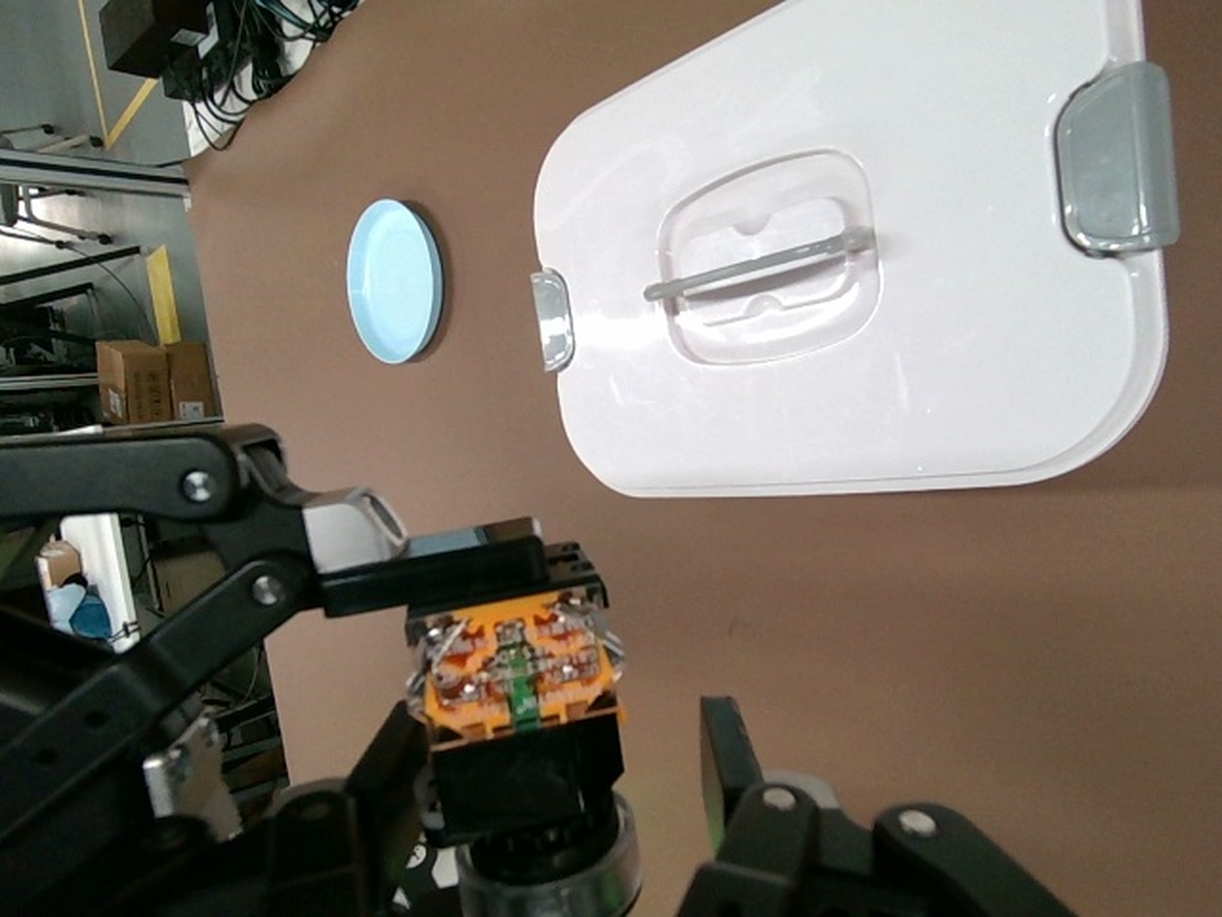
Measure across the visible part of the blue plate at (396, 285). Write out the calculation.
True size ≈ 18.2 cm
Edge pixels: (395, 201), (395, 362)
Size in pixels = 362 - 201 = 161 px
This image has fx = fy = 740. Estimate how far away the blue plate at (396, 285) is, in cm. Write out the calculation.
Distance = focal length * true size / size in pixels = 740 * 18.2 / 161 = 83.7 cm
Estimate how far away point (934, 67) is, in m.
0.309
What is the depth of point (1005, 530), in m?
0.461
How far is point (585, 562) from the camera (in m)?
0.143
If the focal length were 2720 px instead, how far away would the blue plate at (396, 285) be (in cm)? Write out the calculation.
Distance = focal length * true size / size in pixels = 2720 * 18.2 / 161 = 307.5 cm
